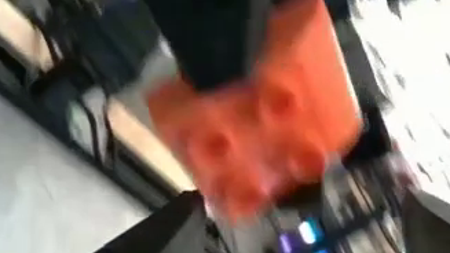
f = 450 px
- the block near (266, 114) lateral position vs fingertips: left by 8 mm
